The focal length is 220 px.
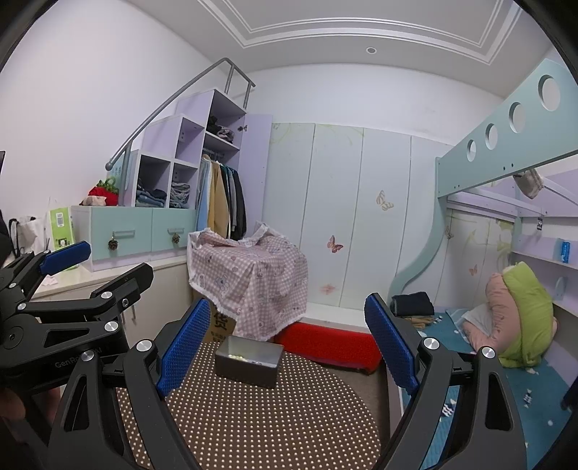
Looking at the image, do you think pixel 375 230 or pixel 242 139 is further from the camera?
pixel 242 139

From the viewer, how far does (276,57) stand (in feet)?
5.444

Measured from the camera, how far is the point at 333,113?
165.0 centimetres

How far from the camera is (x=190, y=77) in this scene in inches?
57.84

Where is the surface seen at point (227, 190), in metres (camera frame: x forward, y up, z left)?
(1.578, 0.372, 0.418)

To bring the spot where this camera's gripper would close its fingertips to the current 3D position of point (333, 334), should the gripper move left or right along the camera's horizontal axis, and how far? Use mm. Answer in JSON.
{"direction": "right", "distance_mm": 335}

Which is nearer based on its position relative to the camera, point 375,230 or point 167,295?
point 167,295

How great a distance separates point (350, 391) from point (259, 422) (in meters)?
0.224

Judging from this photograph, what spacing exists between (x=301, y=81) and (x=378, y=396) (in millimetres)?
2634

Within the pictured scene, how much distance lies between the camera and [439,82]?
4.223ft

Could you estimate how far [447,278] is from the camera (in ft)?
4.668

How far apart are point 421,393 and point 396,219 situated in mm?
1716

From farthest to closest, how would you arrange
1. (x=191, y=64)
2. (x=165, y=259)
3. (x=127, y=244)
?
(x=191, y=64) → (x=165, y=259) → (x=127, y=244)

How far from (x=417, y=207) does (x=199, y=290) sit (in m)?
1.624

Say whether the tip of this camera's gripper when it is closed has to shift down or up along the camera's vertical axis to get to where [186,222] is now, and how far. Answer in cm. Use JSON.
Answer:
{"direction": "up", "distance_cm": 15.4}

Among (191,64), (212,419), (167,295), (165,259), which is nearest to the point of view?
(212,419)

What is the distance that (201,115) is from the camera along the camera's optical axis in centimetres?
134.0

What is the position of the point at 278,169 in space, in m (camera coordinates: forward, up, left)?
(1.817, 0.609, 0.046)

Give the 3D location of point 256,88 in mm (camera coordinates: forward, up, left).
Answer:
(1853, 1532, 279)

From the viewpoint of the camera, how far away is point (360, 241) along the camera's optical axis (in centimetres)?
165.5

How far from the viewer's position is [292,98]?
1.754 metres

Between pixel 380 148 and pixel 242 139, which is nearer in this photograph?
pixel 380 148

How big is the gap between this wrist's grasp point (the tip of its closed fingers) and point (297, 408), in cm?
38.2

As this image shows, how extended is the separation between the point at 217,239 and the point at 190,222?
21.6 centimetres

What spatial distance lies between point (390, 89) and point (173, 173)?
74.36 inches

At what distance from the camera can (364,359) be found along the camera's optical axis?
4.393ft

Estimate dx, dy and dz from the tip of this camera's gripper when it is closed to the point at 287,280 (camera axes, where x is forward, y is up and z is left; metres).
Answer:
(1.295, -0.213, -0.020)
